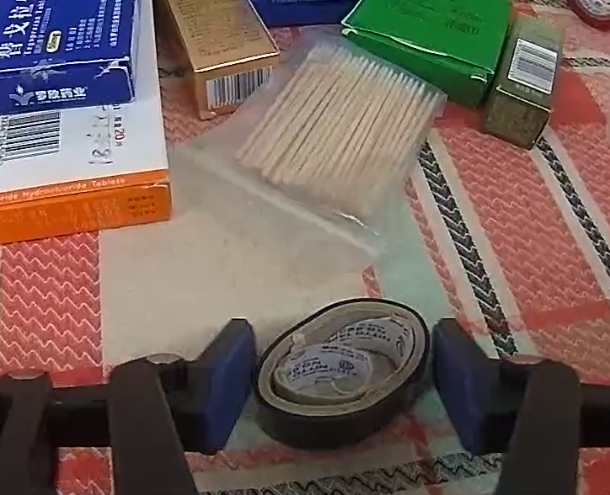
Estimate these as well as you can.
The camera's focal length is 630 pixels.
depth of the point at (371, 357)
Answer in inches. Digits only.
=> 5.7
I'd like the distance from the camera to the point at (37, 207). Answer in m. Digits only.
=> 0.177
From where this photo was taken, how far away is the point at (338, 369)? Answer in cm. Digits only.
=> 14.3
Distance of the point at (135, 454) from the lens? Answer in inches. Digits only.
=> 3.0
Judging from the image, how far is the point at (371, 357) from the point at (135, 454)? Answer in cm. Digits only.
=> 7.8
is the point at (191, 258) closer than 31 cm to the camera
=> Yes
